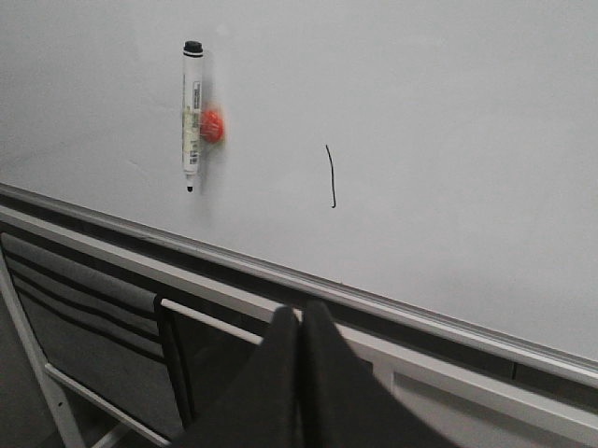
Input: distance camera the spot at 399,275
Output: about 36.2 centimeters
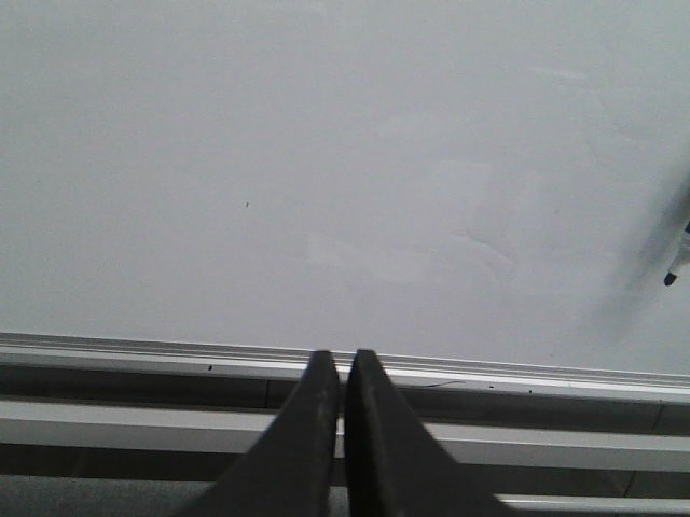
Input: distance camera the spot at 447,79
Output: about 25.4 centimeters
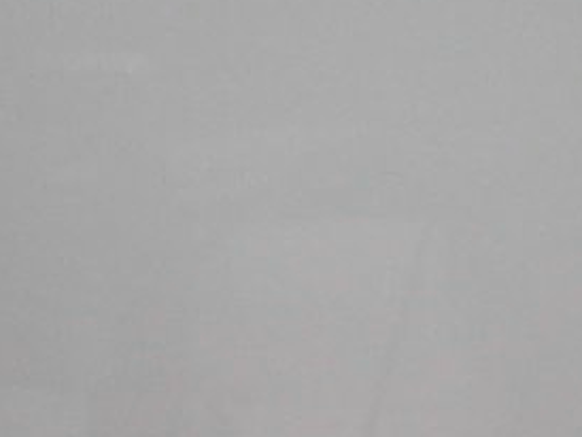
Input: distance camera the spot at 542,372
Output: about 28.5 centimeters
